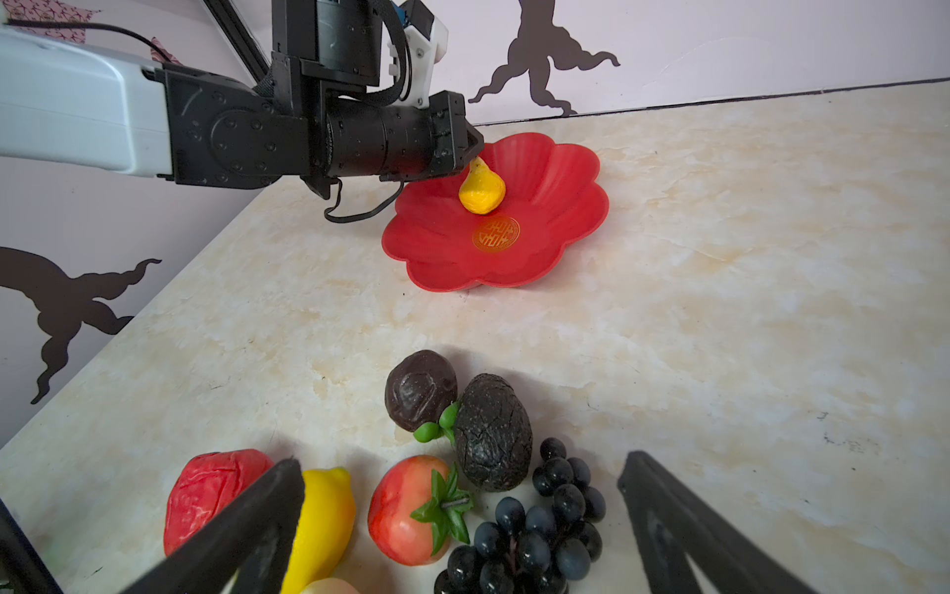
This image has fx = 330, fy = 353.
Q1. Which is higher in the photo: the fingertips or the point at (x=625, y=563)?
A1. In the photo, the fingertips appear higher than the point at (x=625, y=563).

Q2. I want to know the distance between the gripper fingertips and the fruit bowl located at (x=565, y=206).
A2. Approximately 34.3 cm.

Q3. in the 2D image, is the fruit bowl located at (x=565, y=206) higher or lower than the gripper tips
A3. The fruit bowl located at (x=565, y=206) is higher in the 2D image.

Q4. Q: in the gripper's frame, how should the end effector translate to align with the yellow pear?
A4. Roughly 1.9 cm right and 0.4 cm up.

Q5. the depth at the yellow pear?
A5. Maybe 40.6 cm.

